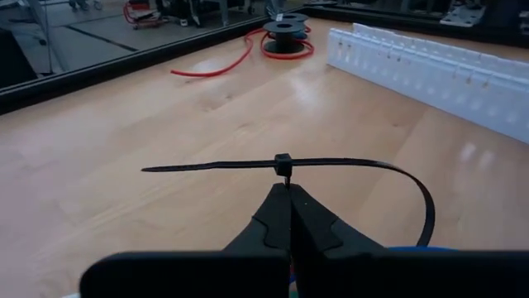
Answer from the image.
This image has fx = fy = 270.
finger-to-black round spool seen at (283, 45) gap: 370 mm
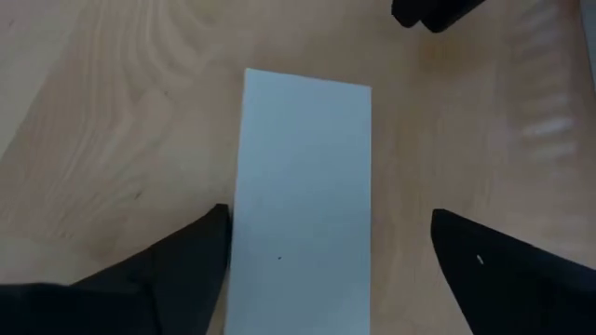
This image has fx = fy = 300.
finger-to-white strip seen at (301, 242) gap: 13 mm
